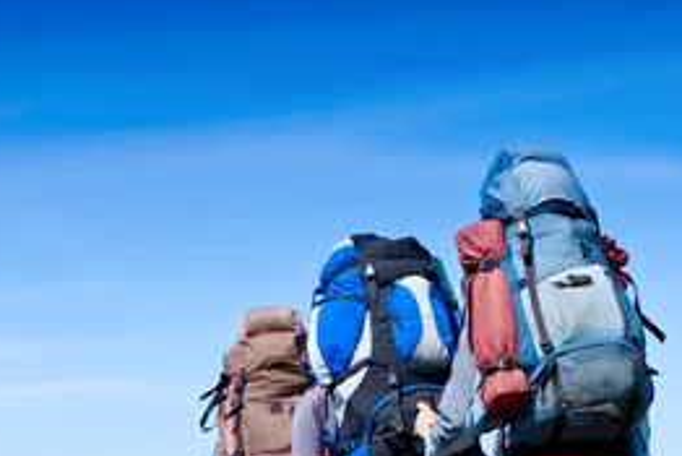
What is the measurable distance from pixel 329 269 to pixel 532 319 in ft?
6.96

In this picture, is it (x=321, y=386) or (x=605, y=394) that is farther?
(x=321, y=386)

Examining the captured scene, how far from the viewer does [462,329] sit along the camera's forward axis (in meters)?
12.0

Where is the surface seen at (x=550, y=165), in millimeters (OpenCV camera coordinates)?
(1482, -439, 11787)

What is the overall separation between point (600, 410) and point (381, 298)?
7.00ft

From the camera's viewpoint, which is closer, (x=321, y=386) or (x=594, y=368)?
(x=594, y=368)

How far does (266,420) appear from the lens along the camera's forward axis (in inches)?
629

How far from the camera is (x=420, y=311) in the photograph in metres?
12.4

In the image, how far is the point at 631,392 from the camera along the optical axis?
36.4 ft

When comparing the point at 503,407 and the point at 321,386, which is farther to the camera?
the point at 321,386

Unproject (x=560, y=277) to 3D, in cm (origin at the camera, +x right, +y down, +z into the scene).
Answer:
(149, 34, 1125)

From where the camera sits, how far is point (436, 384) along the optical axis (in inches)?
479

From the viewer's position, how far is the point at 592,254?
1150cm

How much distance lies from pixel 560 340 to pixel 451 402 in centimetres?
91

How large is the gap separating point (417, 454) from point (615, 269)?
1.94 meters

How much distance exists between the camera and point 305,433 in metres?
13.8

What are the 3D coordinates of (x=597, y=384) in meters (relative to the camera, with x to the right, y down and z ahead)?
(1.70, 1.03, 10.98)

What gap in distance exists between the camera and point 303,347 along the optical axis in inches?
640

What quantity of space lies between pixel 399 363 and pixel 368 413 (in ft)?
1.46

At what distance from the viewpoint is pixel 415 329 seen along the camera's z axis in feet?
40.4

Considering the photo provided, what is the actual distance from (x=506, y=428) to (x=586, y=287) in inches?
43.2
